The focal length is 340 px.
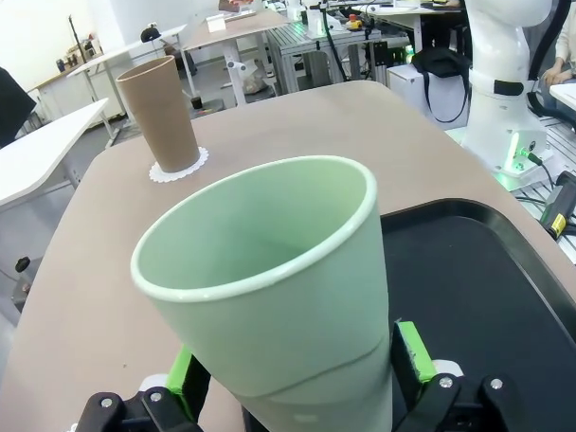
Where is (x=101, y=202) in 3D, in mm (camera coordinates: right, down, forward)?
(-283, -21, 468)

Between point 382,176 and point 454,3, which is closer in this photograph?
point 382,176

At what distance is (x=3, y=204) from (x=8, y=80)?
325.3 cm

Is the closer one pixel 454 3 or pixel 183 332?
pixel 183 332

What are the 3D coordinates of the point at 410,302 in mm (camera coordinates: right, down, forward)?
(97, 68, 254)

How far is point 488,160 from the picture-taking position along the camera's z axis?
1.853 ft

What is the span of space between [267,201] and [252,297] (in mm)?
70

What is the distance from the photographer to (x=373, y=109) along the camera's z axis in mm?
532

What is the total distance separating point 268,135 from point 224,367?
18.15 inches

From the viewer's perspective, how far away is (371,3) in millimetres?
1916

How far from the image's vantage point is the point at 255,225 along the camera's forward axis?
0.140 meters

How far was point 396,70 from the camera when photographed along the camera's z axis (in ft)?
5.816

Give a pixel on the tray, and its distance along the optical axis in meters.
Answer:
(477, 282), 0.253 meters

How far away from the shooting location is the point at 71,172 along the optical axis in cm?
91.8

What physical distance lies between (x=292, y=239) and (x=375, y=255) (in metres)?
0.057

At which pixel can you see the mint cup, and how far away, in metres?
(270, 291), 0.072 metres

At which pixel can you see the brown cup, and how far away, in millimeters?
(163, 114), 427 millimeters

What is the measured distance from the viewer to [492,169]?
56.3 centimetres

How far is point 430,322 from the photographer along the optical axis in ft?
0.779

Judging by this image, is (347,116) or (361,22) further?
(361,22)
